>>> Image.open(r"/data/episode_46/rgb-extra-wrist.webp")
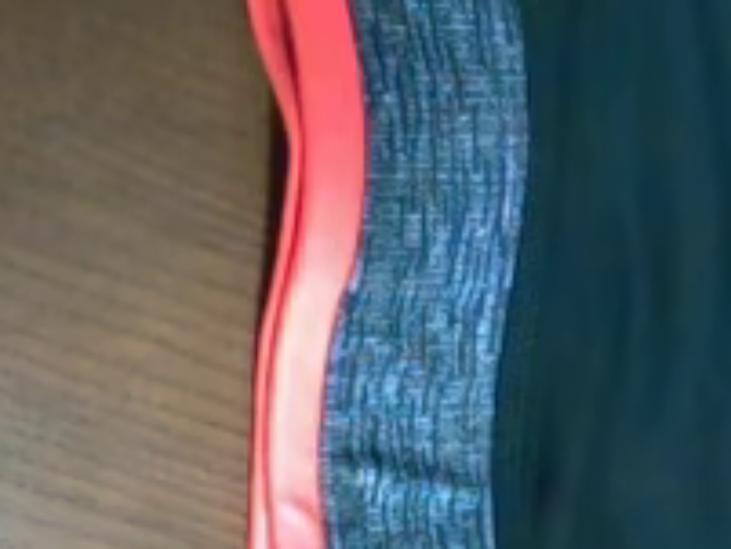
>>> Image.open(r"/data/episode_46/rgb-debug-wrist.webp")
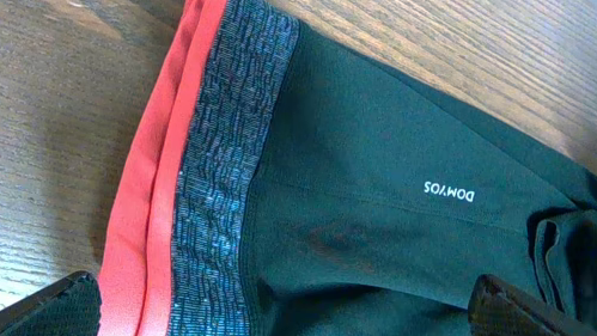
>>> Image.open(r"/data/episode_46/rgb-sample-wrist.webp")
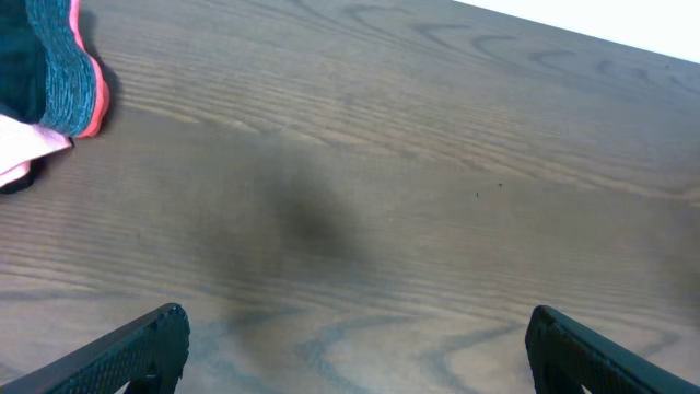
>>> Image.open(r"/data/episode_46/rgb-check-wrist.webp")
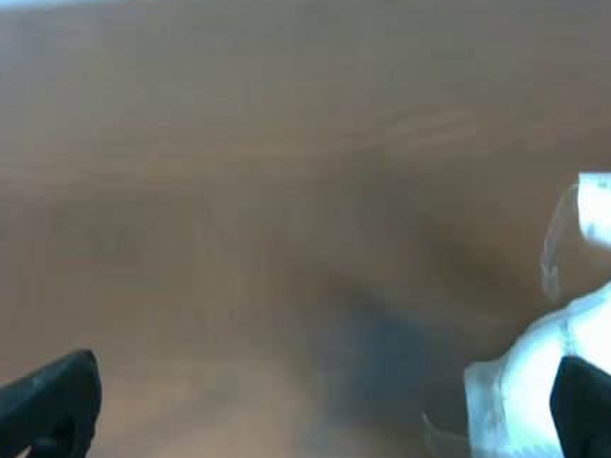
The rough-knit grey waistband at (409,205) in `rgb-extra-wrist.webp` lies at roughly 218 mm from the camera.
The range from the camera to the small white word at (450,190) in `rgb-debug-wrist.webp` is 256 mm.
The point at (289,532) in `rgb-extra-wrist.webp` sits 214 mm from the camera.
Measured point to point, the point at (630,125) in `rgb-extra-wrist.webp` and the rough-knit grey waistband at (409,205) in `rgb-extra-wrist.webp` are 59 mm apart.
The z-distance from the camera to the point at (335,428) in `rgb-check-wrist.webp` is 265 mm.
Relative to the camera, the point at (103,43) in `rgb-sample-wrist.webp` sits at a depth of 396 mm.
